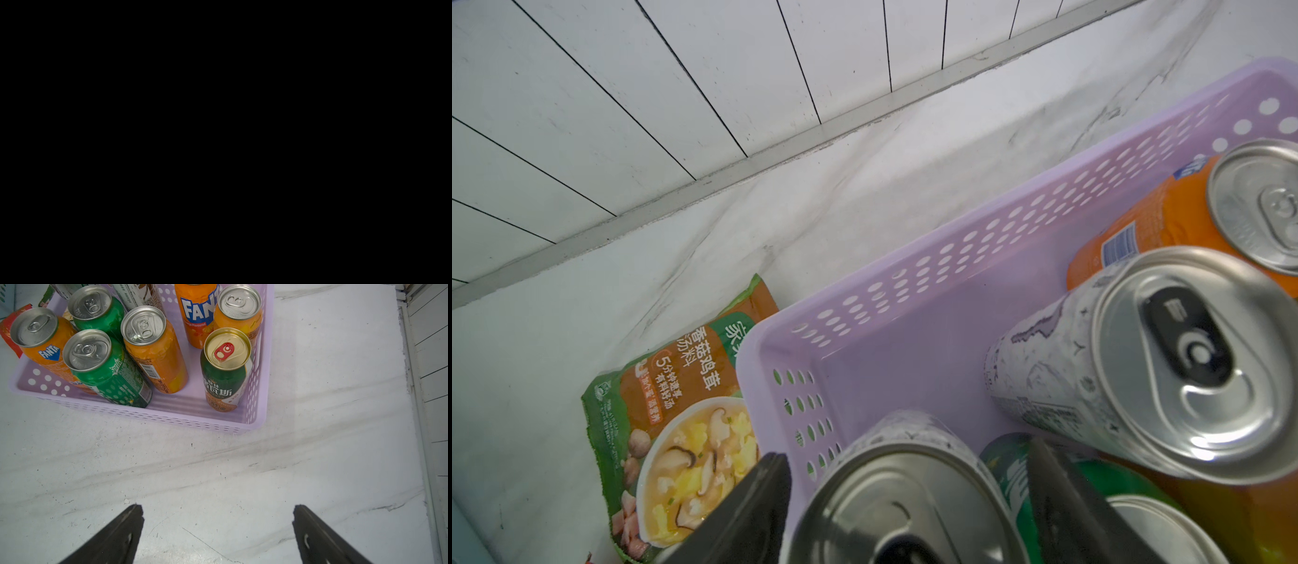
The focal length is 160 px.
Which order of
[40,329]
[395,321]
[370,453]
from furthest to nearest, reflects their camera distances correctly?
[395,321]
[370,453]
[40,329]

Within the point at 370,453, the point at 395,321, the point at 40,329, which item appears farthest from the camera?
the point at 395,321

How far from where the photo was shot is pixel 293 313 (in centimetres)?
33.9

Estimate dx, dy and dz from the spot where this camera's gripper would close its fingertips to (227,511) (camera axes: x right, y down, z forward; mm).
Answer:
(13, 75, 146)

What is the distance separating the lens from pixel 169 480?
9.99 inches

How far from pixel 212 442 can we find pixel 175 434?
6.6cm

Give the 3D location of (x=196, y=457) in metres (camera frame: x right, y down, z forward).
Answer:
(-0.038, 0.052, 0.263)

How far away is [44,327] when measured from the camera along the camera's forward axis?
0.189 m

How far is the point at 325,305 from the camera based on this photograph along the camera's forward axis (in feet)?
1.131

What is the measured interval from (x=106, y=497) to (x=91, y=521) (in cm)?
3.8

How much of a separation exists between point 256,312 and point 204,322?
3.66 inches

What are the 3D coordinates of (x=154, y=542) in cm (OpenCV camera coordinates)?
(-9.5, 16.3, 23.1)

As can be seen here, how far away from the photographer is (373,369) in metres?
0.304

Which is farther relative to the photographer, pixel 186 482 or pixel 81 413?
pixel 81 413

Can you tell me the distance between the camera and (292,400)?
0.288 metres

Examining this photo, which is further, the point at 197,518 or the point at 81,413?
the point at 81,413

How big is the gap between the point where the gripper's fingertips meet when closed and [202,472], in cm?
16.5

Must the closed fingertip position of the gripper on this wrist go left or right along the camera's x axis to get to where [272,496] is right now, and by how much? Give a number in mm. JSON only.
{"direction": "right", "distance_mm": 84}

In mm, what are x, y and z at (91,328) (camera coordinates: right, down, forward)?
(-160, -113, 197)

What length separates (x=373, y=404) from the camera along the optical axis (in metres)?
0.286

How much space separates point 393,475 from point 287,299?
373 millimetres

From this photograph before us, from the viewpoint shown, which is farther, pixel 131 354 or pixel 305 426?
pixel 305 426

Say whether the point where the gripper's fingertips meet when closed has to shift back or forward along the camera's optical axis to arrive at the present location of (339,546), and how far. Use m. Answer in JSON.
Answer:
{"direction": "back", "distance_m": 0.029}

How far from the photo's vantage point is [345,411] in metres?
0.282

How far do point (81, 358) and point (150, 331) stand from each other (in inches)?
3.26

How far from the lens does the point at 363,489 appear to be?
9.80 inches

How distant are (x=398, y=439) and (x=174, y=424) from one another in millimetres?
388
